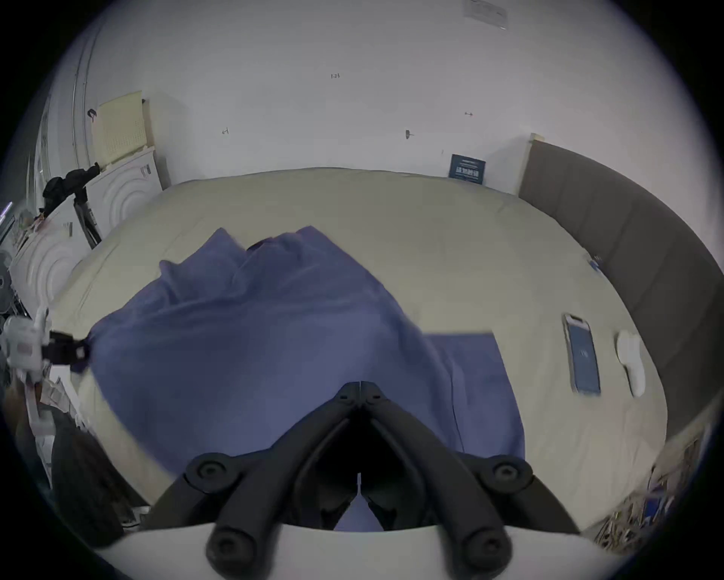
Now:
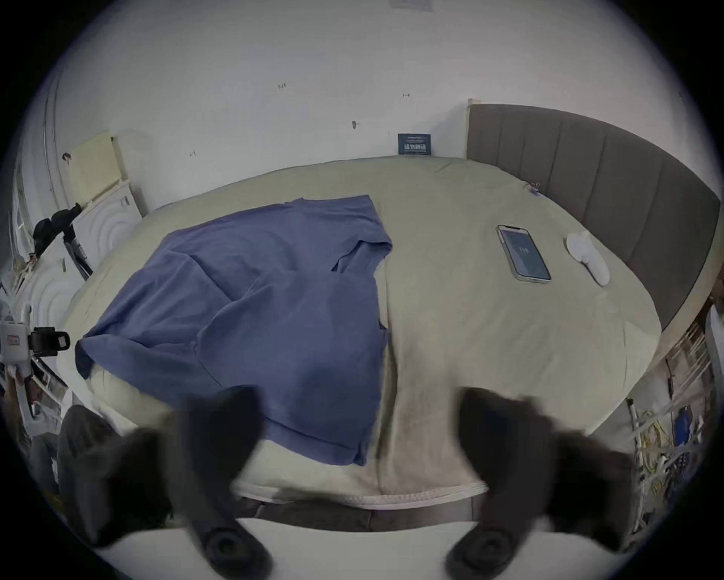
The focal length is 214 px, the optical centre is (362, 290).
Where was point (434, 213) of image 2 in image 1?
[506, 287]
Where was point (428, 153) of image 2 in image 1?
[479, 181]
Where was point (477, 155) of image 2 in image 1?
[532, 197]
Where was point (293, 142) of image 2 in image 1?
[337, 141]
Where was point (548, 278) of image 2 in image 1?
[598, 390]
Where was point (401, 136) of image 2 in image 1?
[454, 157]
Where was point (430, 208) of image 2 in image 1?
[500, 277]
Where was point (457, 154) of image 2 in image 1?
[510, 189]
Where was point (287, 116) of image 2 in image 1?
[335, 110]
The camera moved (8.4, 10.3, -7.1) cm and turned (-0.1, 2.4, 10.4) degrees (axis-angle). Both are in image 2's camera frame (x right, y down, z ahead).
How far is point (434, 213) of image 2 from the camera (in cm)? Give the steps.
Same point in image 1: (506, 287)
Lens distortion: too large to triangulate
Depth ≈ 39.4 cm
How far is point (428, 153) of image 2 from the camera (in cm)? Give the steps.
Same point in image 1: (479, 181)
Lens distortion: too large to triangulate
Depth ≈ 96.1 cm
